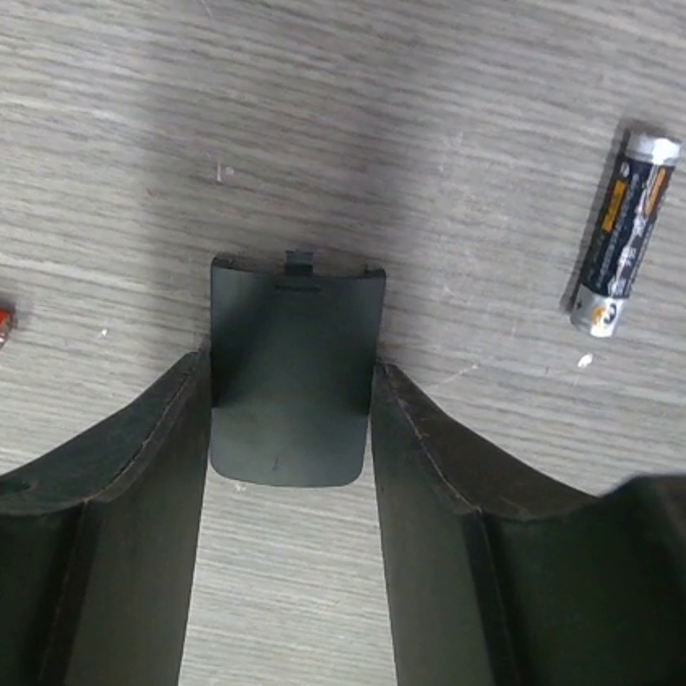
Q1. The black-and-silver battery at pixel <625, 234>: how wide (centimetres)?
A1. The physical width of the black-and-silver battery at pixel <625, 234> comes out to 1.0 centimetres.

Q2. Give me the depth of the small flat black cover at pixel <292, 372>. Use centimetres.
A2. The small flat black cover at pixel <292, 372> is at a depth of 14.0 centimetres.

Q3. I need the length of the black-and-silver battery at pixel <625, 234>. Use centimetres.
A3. Based on the photo, the length of the black-and-silver battery at pixel <625, 234> is estimated at 4.1 centimetres.

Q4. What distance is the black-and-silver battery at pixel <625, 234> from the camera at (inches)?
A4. The black-and-silver battery at pixel <625, 234> has a depth from the camera of 5.0 inches.

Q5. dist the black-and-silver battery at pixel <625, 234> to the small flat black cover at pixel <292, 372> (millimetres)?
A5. The black-and-silver battery at pixel <625, 234> and the small flat black cover at pixel <292, 372> sit about 74 millimetres from each other.

